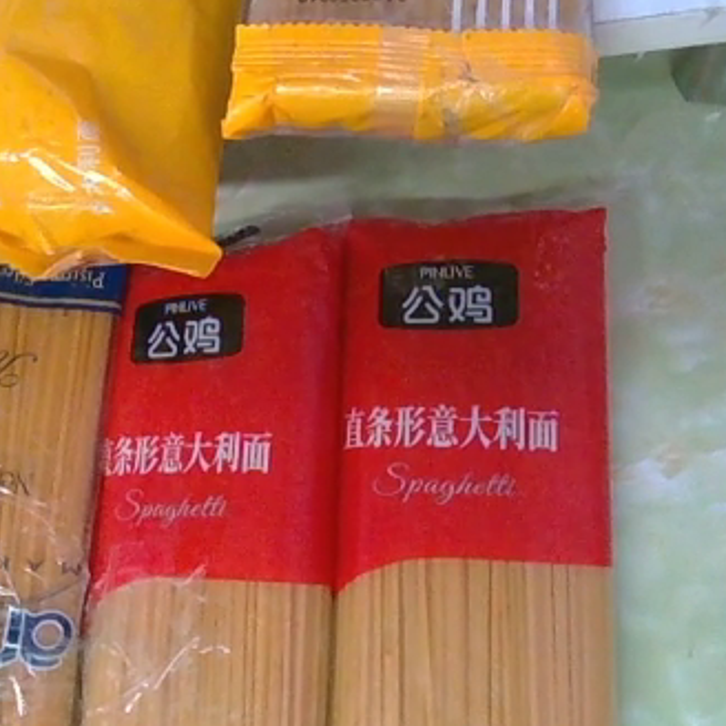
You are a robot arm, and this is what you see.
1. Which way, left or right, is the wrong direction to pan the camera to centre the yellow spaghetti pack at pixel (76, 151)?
right
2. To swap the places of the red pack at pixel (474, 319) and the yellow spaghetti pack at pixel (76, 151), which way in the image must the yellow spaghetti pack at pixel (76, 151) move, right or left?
right
